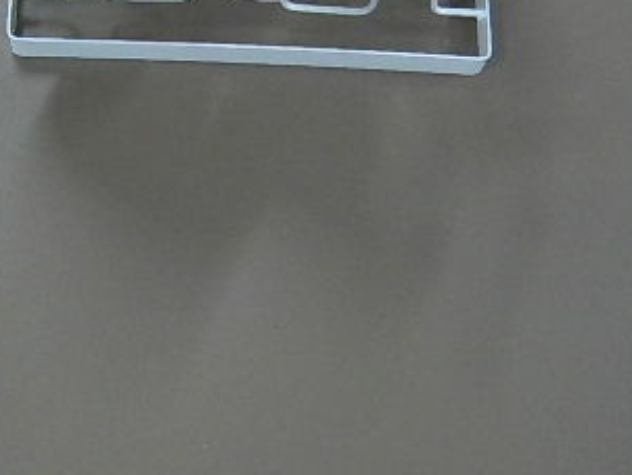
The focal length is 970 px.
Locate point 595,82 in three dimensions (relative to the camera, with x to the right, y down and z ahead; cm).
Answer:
(13.5, -7.5, 49.4)

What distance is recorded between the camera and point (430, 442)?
16.40 inches

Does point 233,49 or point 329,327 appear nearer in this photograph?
point 329,327

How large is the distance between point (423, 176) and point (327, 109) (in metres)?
0.055

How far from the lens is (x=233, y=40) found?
18.48 inches

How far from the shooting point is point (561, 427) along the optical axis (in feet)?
1.405

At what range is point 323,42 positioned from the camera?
476 millimetres

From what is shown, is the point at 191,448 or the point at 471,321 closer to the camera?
the point at 191,448

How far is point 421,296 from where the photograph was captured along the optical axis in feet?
1.444

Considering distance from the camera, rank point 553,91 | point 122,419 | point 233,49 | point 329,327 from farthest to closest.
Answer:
1. point 553,91
2. point 233,49
3. point 329,327
4. point 122,419

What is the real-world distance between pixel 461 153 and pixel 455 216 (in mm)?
32

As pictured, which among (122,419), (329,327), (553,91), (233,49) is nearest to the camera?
(122,419)

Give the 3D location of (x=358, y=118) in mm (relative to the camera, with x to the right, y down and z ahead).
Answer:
(20, -56, 467)

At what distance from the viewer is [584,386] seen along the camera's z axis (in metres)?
0.437

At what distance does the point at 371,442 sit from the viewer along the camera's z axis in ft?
1.353

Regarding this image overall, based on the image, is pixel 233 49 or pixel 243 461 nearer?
pixel 243 461

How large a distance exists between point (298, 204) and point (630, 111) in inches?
6.75

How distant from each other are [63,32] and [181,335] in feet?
0.521

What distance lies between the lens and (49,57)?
45.2 cm

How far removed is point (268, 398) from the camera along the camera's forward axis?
0.412 m

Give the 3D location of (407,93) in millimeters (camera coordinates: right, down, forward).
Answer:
(43, -69, 476)

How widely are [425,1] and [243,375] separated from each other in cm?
21.1

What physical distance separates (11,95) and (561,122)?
0.261m
